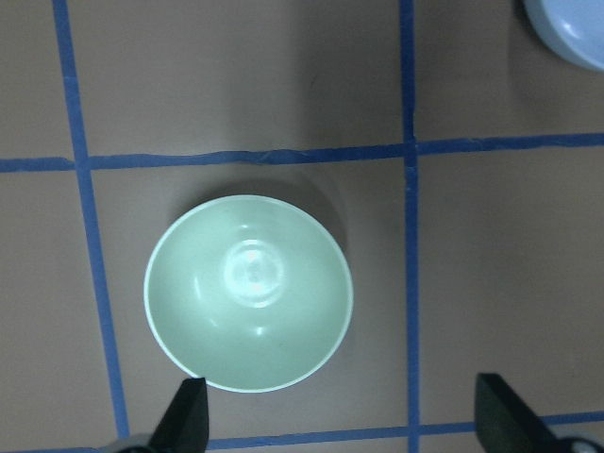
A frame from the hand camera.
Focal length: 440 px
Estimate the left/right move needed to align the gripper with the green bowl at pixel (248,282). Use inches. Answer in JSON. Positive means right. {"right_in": -2}
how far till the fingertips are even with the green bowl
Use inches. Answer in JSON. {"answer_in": 7}
